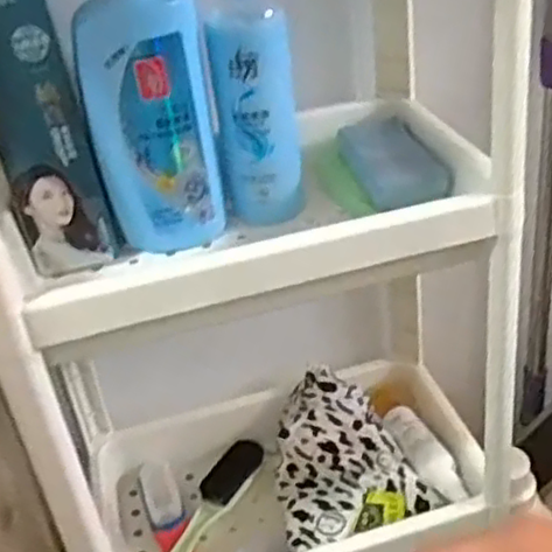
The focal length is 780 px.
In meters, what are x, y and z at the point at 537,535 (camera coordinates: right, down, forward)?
(0.123, 0.122, 0.365)

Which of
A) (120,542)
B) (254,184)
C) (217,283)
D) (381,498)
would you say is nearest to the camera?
(217,283)

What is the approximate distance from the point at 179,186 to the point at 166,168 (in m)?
0.018

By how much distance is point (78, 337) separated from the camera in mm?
481

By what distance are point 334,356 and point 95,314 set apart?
0.433 metres

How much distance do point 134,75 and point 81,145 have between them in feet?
0.224

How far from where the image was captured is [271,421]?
828 mm

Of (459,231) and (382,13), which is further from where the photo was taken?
(382,13)

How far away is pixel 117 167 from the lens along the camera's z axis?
1.903 feet

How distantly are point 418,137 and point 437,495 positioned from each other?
1.067ft

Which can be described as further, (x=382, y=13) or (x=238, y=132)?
(x=382, y=13)

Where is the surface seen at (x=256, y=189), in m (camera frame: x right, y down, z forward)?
(-0.016, -0.069, 0.620)

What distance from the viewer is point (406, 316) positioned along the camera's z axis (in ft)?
2.856

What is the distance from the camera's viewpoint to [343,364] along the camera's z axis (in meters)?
0.866

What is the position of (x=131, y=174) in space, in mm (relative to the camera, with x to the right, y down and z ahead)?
(-108, -76, 584)

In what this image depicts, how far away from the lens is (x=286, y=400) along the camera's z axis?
2.722 feet

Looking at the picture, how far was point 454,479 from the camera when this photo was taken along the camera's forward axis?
700 mm

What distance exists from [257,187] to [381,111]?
145mm

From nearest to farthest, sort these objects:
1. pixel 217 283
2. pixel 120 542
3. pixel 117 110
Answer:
pixel 217 283 < pixel 117 110 < pixel 120 542

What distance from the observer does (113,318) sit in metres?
0.483

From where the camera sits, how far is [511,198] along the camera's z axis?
20.02 inches

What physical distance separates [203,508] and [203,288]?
1.122ft

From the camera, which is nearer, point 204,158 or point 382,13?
point 204,158
